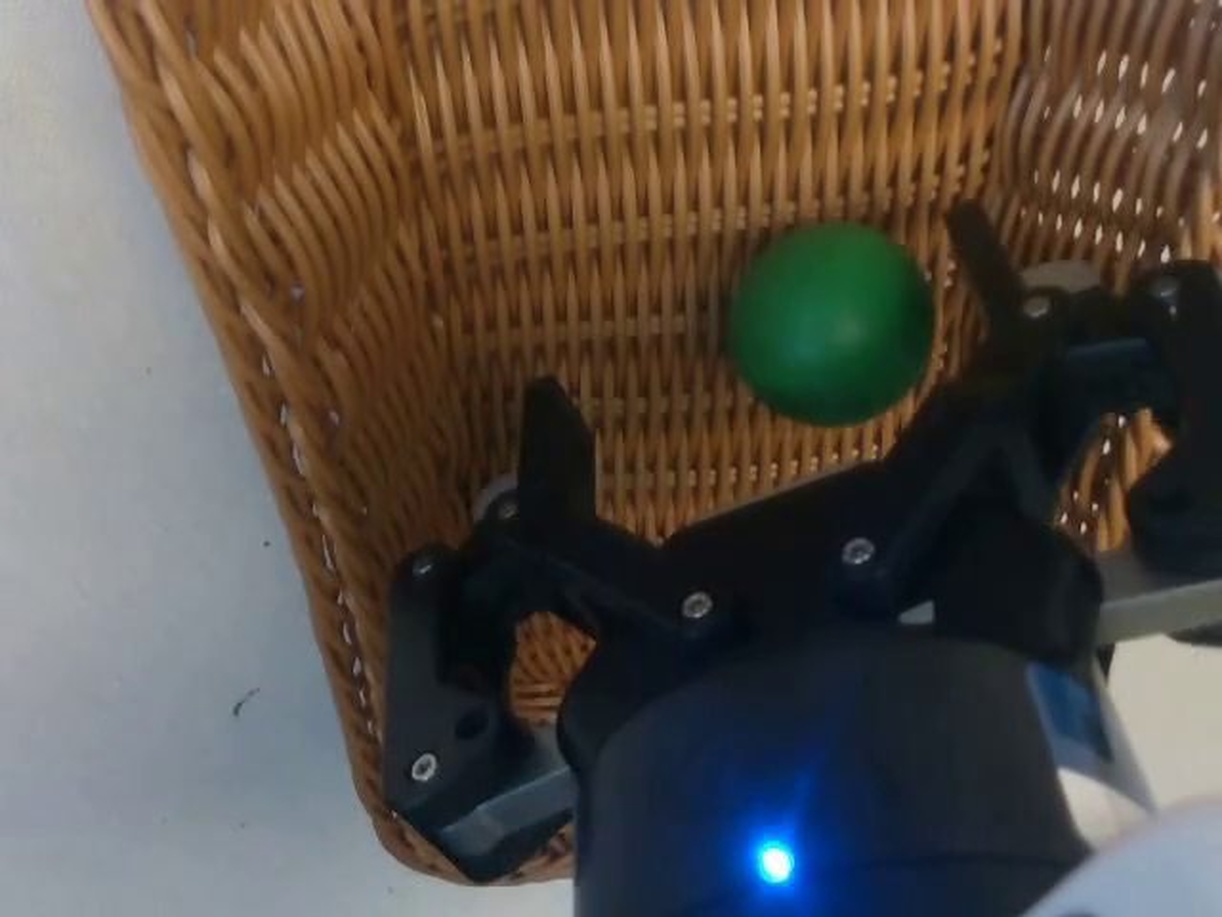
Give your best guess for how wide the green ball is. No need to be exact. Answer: 4cm.
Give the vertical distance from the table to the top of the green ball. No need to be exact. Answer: 5cm.
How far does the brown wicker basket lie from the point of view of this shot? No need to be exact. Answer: 24cm.
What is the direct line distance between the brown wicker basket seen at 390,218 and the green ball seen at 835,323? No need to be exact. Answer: 9cm.
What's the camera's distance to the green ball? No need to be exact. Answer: 23cm.
